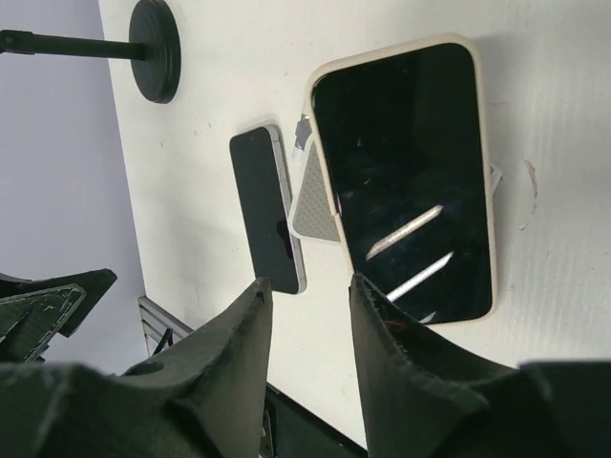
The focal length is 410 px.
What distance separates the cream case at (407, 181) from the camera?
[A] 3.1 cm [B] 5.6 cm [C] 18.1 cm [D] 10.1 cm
C
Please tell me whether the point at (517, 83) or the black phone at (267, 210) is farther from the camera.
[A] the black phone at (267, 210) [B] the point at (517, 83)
A
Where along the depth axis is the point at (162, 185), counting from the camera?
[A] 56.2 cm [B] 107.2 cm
A
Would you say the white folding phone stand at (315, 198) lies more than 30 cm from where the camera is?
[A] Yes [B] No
B
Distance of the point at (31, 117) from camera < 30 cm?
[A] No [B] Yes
A
